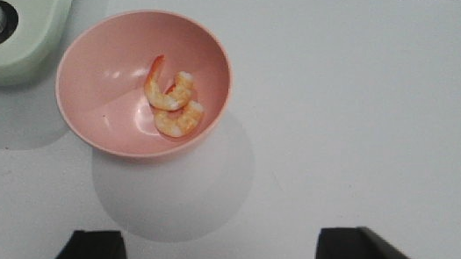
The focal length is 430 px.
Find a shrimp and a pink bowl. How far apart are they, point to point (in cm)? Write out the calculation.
Shrimp: pixel (176, 126), depth ≈ 36.1 cm
Pink bowl: pixel (104, 68), depth ≈ 36.7 cm
Difference across the image ≈ 7.9 cm
Depth difference = 36.7 − 36.1 = 0.6 cm
Total distance = √(difference across the image² + depth difference²) = √(7.9² + 0.6²) = 7.9 cm
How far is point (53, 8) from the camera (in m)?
0.360
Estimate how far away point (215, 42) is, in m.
0.348
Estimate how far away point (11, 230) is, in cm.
34.0
